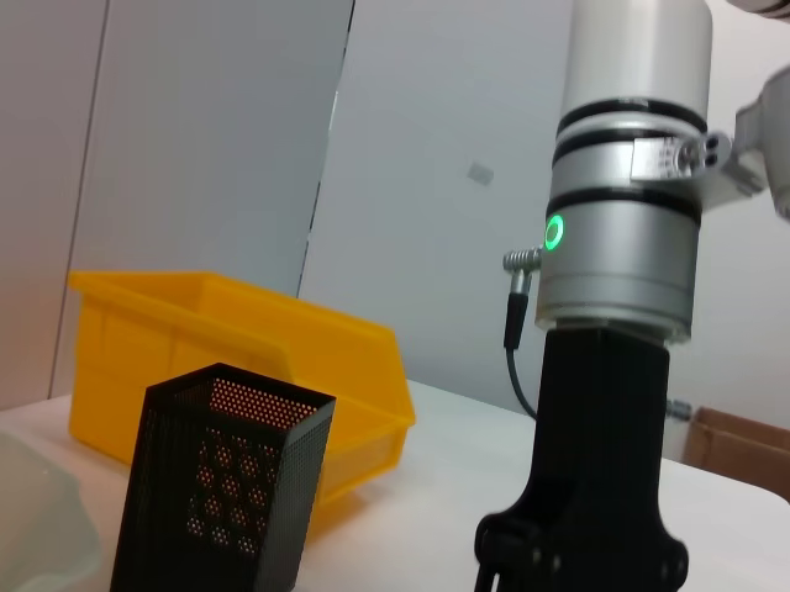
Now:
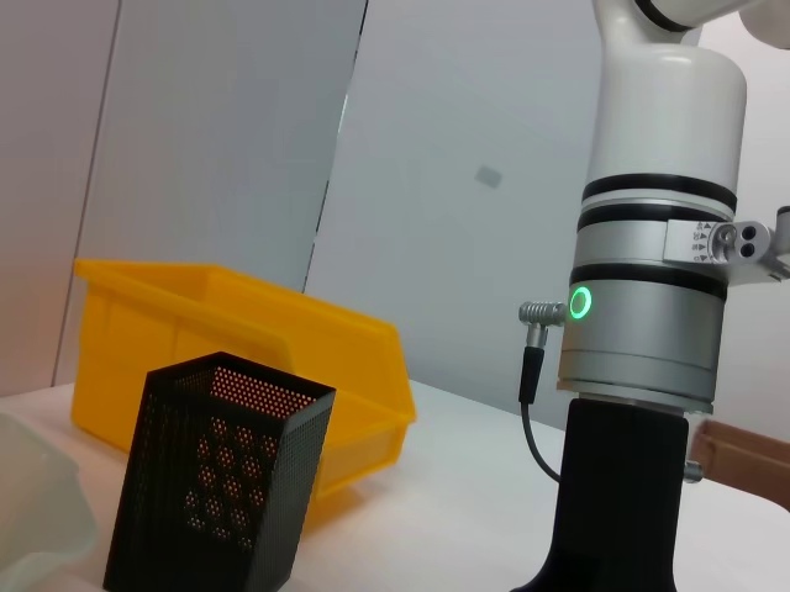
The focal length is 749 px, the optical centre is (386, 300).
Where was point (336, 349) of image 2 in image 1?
[333, 354]
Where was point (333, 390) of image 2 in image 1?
[334, 398]
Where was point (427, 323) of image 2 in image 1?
[423, 323]
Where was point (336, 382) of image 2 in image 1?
[336, 389]
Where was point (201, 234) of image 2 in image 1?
[195, 241]
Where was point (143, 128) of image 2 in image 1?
[133, 137]
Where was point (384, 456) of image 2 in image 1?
[385, 460]
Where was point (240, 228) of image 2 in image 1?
[233, 234]
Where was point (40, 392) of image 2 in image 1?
[37, 405]
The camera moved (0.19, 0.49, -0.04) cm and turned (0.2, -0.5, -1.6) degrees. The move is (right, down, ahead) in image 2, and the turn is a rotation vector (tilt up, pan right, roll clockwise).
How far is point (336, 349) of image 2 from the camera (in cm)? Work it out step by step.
Same point in image 1: (333, 354)
Lens distortion: small
Corrected for the turn = (333, 354) rotated by (-0.2, 0.5, 1.6) degrees = (338, 355)
Parallax in y = 355 - 349 = 6 px, too small to triangulate
Depth by eye: about 57.2 cm
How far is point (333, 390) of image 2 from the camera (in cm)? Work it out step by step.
Same point in image 1: (334, 398)
Lens distortion: small
Corrected for the turn = (334, 398) rotated by (-0.2, 0.5, 1.6) degrees = (338, 399)
Parallax in y = 399 - 390 = 9 px, too small to triangulate
Depth by eye: about 39.8 cm
